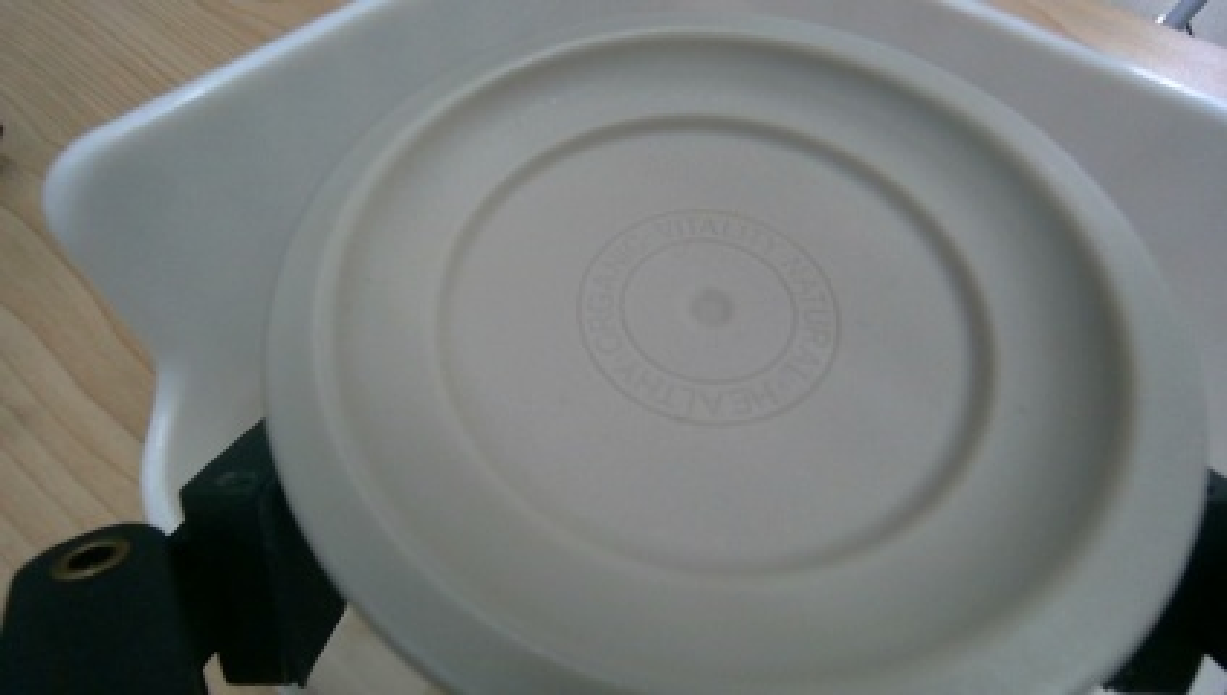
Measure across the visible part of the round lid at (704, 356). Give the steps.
Physical size: about 10.2 cm
Edge pixels: (270, 356), (1190, 356)
Size in the image = 1190 - 270 = 920 px
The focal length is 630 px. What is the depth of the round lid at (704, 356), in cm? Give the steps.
Distance from the camera = focal length * physical size / size in the image = 630 * 10.2 / 920 = 7.0 cm
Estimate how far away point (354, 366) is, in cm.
7.1
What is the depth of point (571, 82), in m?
0.09
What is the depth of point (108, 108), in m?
0.22
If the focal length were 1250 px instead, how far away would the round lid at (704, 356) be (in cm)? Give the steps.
Distance from the camera = focal length * physical size / size in the image = 1250 * 10.2 / 920 = 13.9 cm
